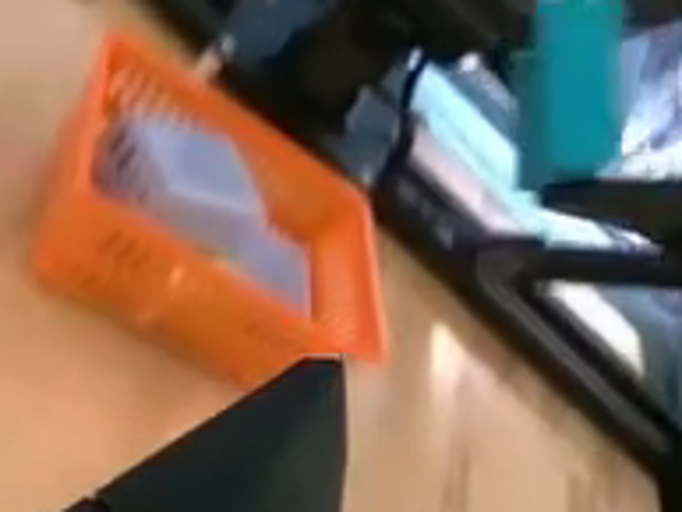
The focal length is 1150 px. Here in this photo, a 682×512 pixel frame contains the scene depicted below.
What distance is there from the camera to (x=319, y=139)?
2.178ft

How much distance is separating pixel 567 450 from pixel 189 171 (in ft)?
1.163

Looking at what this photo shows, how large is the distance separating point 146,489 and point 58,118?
1.576 feet

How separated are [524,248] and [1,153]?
336 millimetres

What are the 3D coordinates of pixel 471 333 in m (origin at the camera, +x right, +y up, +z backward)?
(0.083, -0.048, -0.713)

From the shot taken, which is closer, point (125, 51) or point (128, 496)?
point (128, 496)

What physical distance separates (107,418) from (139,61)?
15.9cm

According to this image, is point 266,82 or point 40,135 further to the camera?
point 266,82

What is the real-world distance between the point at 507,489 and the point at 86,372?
0.269 metres

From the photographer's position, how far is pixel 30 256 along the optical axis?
0.467 m

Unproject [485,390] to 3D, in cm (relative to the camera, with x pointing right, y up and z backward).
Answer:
(8.8, -8.0, -68.2)

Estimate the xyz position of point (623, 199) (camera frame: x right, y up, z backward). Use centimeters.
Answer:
(5.9, 1.2, -23.2)

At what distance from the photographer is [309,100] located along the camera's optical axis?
67.1cm

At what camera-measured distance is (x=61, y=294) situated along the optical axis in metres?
0.470

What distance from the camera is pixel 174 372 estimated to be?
1.607 ft

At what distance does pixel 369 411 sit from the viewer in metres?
0.577

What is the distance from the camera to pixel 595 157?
0.223 metres

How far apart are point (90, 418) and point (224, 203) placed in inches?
3.87

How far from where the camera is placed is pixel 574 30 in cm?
22.4

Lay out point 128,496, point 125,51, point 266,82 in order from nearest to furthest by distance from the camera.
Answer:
point 128,496 < point 125,51 < point 266,82

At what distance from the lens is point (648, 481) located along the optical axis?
2.543ft

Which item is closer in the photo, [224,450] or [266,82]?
[224,450]

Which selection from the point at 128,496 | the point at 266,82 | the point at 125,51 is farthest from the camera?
the point at 266,82
